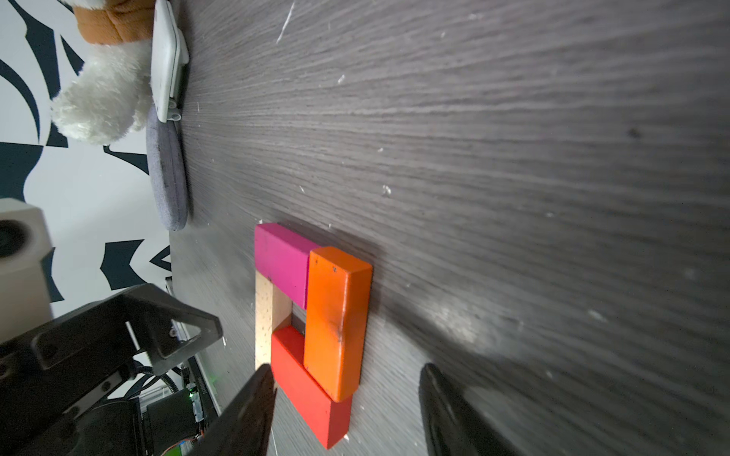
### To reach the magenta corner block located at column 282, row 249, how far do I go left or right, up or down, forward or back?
Left 0.039 metres, up 0.017 metres, forward 0.057 metres.

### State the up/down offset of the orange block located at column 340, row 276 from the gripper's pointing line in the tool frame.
Up 0.025 metres.

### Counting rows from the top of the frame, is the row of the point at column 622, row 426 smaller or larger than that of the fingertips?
Larger.

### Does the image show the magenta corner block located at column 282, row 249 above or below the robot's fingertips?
Above.

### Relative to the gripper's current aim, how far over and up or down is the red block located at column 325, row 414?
Left 0.013 metres, down 0.041 metres.

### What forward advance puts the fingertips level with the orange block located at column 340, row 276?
0.024 metres.

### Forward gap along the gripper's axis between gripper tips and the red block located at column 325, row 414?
0.010 metres.

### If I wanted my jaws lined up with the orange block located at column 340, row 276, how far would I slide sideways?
Left 0.005 metres.

